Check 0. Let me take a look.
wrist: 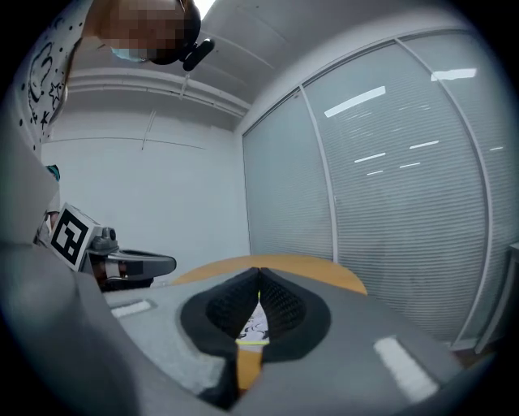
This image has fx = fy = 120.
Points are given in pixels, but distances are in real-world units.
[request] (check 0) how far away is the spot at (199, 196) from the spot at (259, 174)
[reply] around 0.84 m
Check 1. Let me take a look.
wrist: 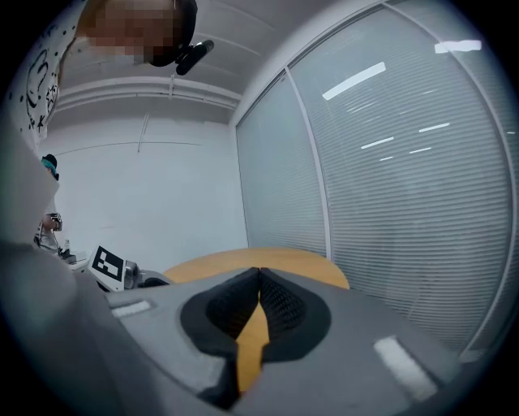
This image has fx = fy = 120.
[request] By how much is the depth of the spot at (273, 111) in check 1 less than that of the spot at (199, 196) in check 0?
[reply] 0.46 m
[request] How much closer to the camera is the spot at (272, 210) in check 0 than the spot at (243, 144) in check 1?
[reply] 0.27 m
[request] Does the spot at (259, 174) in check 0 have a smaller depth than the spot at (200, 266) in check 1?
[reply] no
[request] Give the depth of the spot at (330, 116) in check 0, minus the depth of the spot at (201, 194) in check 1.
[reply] -0.76 m
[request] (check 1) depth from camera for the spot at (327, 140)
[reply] around 0.68 m
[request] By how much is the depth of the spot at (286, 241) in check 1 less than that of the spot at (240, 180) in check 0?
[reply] 0.75 m
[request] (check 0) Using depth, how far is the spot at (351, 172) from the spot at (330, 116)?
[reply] around 0.52 m
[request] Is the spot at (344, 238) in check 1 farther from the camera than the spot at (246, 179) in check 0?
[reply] no
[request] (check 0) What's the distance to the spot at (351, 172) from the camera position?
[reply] around 0.73 m
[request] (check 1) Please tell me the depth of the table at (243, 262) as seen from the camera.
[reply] around 0.73 m
